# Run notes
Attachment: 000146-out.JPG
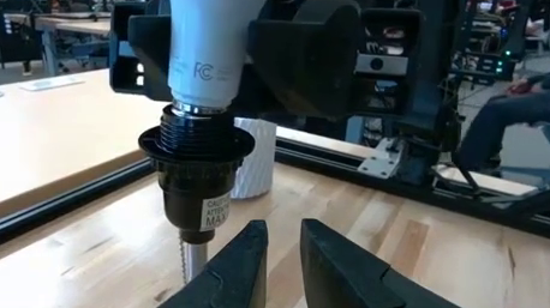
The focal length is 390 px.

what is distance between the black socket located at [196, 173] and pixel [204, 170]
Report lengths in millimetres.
Around 4 millimeters.
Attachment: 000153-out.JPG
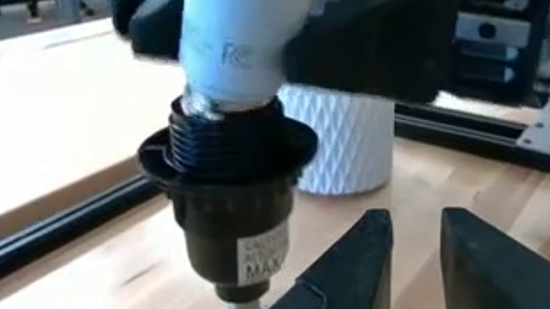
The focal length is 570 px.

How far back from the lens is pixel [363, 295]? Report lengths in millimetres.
About 69 millimeters from the camera.
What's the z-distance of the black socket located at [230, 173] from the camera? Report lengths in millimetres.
The black socket located at [230, 173] sits about 187 millimeters away.
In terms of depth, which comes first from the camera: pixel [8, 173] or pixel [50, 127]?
The closer one is pixel [8, 173].
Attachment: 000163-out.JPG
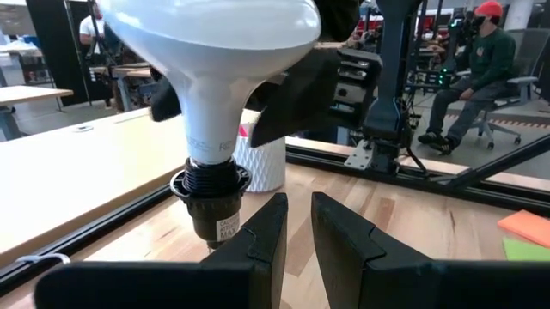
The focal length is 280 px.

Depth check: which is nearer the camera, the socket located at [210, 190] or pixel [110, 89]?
Should be the socket located at [210, 190].
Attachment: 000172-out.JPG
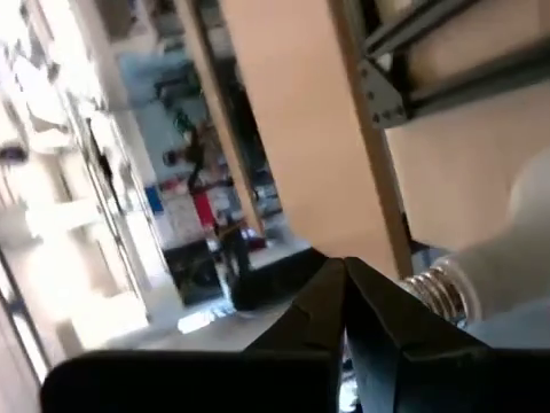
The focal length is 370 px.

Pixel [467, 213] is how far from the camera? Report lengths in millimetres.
Maybe 277 millimeters.
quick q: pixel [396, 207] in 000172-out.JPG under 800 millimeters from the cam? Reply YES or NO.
YES
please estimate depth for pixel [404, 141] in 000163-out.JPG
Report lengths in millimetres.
Estimated at 569 millimeters.
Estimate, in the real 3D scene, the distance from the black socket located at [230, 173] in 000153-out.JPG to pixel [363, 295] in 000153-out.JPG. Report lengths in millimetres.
It comes to 121 millimeters.
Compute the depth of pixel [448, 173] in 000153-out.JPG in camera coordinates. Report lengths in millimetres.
That's 590 millimeters.
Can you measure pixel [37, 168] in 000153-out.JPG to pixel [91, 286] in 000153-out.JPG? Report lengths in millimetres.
Looks like 283 millimeters.
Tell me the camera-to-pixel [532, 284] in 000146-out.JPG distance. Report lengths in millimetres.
Maybe 429 millimeters.
